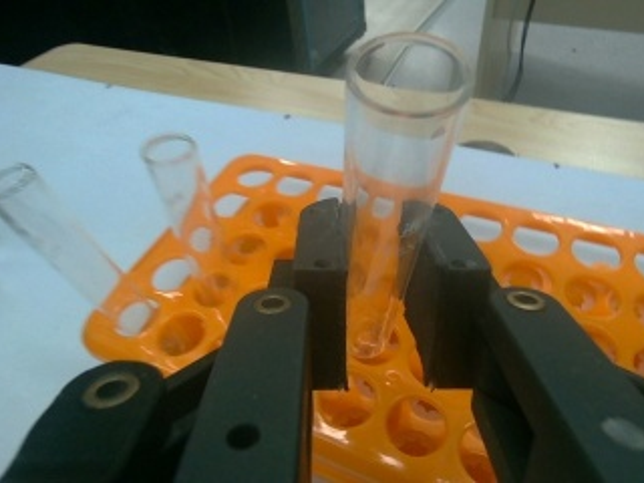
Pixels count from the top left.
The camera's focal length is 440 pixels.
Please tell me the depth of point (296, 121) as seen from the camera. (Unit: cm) roughly 34.5 centimetres
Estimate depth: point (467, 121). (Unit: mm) roughly 358 millimetres
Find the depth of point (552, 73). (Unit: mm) roughly 1621 millimetres
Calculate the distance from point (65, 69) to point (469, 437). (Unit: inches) roughly 22.5 inches
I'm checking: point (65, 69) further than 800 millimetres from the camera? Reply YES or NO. NO
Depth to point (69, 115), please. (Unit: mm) roughly 394 millimetres
